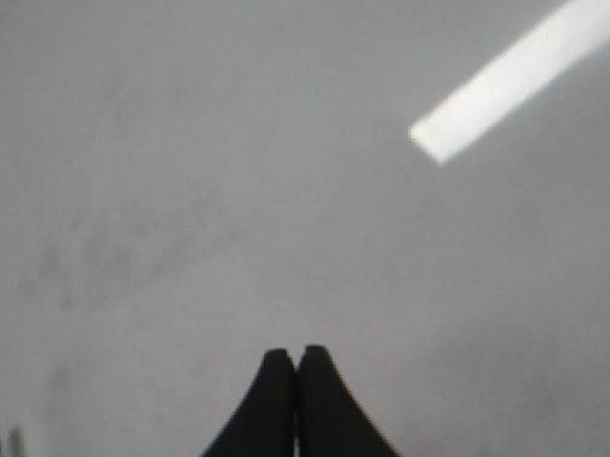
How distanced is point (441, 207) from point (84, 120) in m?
0.265

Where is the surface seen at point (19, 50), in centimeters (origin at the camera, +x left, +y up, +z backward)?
(21.9, 13.7, -45.6)

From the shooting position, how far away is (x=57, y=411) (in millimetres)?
360

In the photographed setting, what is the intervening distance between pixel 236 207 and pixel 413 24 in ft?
0.397

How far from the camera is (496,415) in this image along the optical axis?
0.685ft

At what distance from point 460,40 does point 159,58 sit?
0.630 feet

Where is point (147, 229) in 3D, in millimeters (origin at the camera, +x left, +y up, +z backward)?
(91, 0, -342)

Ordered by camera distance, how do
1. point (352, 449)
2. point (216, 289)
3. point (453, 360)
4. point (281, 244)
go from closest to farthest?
point (352, 449), point (453, 360), point (281, 244), point (216, 289)

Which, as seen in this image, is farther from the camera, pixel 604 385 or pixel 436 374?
pixel 436 374

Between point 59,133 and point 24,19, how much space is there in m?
0.118

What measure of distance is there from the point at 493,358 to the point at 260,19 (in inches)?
8.31

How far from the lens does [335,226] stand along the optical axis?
264 millimetres

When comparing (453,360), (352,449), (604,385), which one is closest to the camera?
(352,449)

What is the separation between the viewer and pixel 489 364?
0.699 ft

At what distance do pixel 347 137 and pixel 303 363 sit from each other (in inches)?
7.00

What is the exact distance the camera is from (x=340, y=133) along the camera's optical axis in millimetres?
272

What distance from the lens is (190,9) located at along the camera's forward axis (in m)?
0.350

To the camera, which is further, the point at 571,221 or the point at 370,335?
the point at 370,335

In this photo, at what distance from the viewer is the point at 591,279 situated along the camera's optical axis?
19.8 cm

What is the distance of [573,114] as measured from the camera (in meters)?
0.213

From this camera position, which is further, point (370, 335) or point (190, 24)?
point (190, 24)

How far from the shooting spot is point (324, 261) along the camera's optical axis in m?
0.264

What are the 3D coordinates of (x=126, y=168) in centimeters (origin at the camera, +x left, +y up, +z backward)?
(11.0, 3.7, -36.3)
